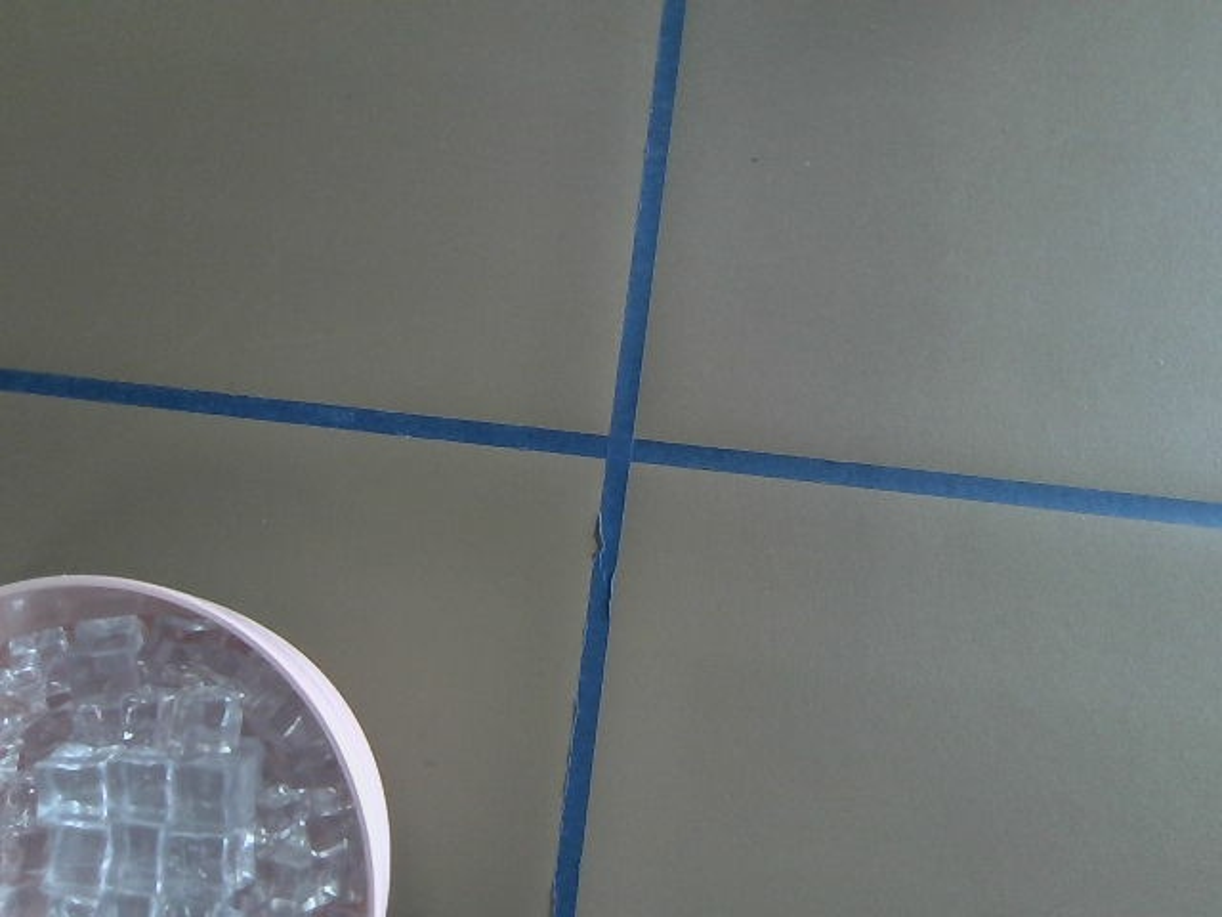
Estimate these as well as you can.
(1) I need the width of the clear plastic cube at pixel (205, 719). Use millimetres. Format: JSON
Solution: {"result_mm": 29}
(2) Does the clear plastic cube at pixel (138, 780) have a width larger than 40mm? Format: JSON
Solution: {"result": false}
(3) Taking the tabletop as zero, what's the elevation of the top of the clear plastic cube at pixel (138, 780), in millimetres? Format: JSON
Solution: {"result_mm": 63}
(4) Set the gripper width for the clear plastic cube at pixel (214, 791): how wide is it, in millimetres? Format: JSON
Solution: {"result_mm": 30}
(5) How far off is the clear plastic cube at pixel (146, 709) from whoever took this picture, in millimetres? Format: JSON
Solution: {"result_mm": 324}
